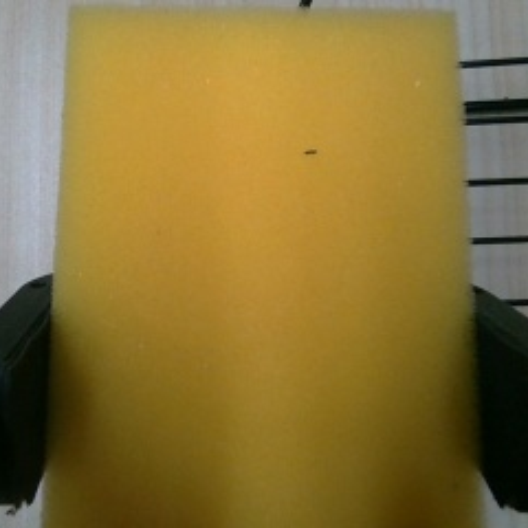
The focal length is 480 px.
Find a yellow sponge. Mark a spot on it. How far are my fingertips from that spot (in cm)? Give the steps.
Where the fingertips would meet: at (237, 291), depth ~ 11.2 cm
Yellow sponge: at (262, 289), depth ~ 7.4 cm
Forward = object depth - fingertip depth = 7.4 - 11.2 = -3.8 cm
Right of the fingertips ~ 0.1 cm
Down from the fingertips ~ -0.3 cm
Total distance = sqrt(forward**2 + right**2 + down**2) = sqrt((-3.8)**2 + 0.1**2 + (-0.3)**2) = 3.8 cm
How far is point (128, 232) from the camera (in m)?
0.076
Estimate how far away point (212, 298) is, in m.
0.074
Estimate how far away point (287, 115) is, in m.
0.076
